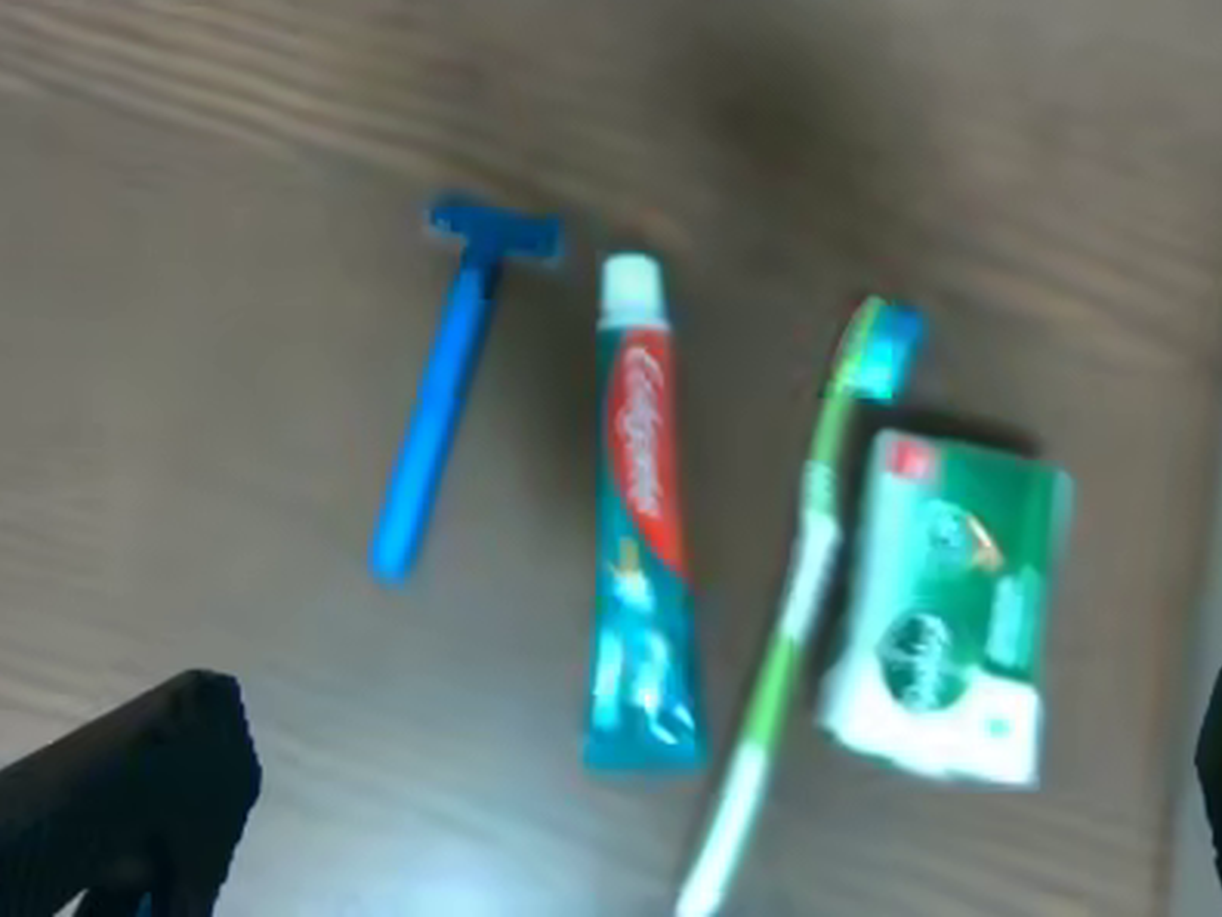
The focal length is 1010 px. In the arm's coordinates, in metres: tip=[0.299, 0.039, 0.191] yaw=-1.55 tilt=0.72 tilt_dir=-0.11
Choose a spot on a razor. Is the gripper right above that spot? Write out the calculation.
Razor: pixel (442, 384)
Where the gripper would land: (616, 658)
Error right in the image ≈ -0.053 m
Error up in the image ≈ 0.076 m
Image right, in the arm's axes = (cos(yaw), sin(yaw)) = (cos(-1.55), sin(-1.55)) = (0.021, -1.000)
Image up, in the arm's axes = (-sin(yaw), cos(yaw)) = (1.000, 0.021)
Move = error right × image right + error up × image up = -0.053 × (0.021, -1.000) + 0.076 × (1.000, 0.021) = (0.075, 0.055) m
Goal = tip + move = (0.299, 0.039) + (0.075, 0.055) = (0.374, 0.094) m
Distance to move = √(0.075² + 0.055²) = 0.093 m
Lined up (within 0.02 m)? 0.093 ≥ 0.02, so no
